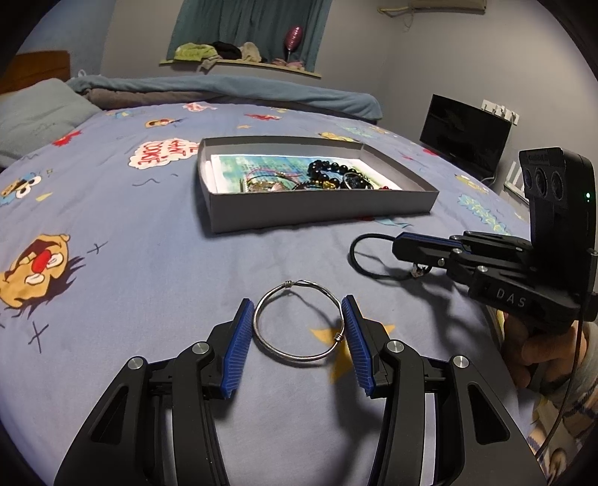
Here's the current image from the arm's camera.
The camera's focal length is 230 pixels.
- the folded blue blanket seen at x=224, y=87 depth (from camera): 87.5 centimetres
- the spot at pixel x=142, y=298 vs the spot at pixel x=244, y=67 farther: The spot at pixel x=244, y=67
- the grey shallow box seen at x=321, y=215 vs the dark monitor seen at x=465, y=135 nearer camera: The grey shallow box
